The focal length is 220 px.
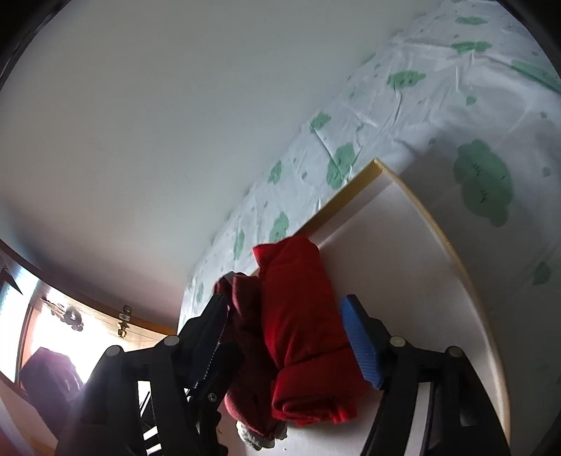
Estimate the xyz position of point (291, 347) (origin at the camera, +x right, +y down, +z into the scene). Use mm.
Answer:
(6, 66, 124)

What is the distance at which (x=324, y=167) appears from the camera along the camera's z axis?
0.861 feet

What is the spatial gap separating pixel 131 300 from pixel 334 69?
3.643 feet

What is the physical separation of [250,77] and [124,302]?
1.028 meters

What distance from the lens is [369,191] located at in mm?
169

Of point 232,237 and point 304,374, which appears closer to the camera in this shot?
point 304,374

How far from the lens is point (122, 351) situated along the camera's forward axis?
0.063 meters

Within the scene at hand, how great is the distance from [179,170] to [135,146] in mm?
118

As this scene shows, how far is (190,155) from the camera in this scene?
389 mm

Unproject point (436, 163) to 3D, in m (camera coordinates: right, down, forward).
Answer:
(0.120, -0.061, 0.129)

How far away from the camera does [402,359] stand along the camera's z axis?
0.074 m

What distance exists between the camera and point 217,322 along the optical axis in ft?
0.316

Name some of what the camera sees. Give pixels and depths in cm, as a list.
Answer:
- brass knob (122, 322): 73.7 cm
- bright red roll (301, 336): 12.6 cm
- dark red roll (245, 336): 14.9 cm

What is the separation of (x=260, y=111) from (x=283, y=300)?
0.347 meters

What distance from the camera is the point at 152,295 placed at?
2.526 feet

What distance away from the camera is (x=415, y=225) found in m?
0.131

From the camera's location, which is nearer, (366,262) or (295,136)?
(366,262)

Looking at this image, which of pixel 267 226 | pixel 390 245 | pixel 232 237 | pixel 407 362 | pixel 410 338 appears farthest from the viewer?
pixel 232 237
